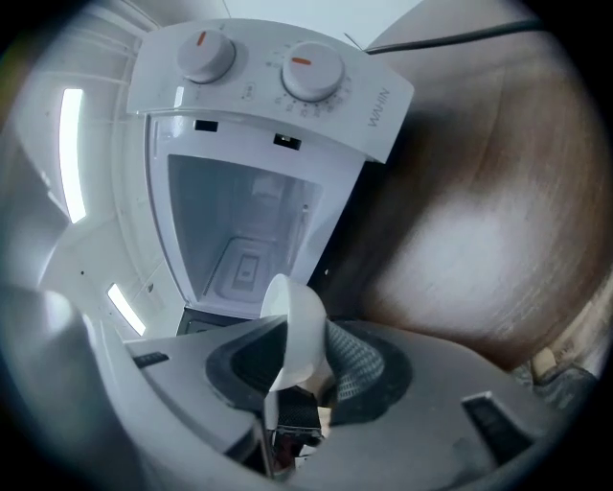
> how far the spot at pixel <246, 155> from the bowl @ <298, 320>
149 mm
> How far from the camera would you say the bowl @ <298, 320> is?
96 mm
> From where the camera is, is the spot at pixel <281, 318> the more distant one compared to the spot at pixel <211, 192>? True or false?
False
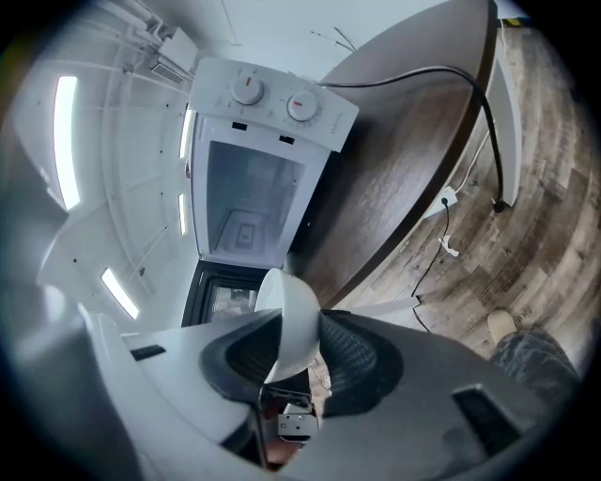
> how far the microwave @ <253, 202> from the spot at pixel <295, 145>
379 mm
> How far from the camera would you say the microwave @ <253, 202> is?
541 mm
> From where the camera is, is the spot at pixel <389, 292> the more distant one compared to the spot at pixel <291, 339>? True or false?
True
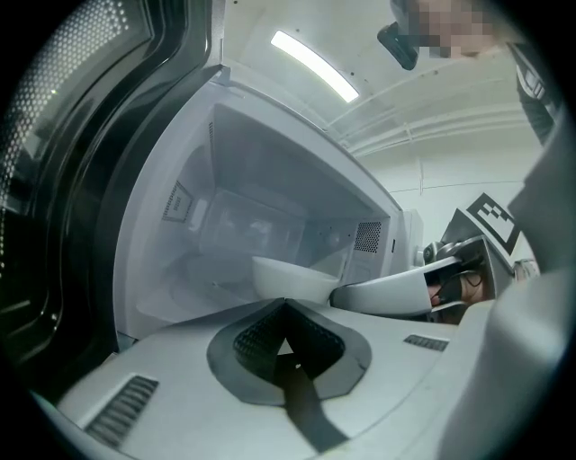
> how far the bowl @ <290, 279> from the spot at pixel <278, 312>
33 mm
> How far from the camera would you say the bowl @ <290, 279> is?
118 mm
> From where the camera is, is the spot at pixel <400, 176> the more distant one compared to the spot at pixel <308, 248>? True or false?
True
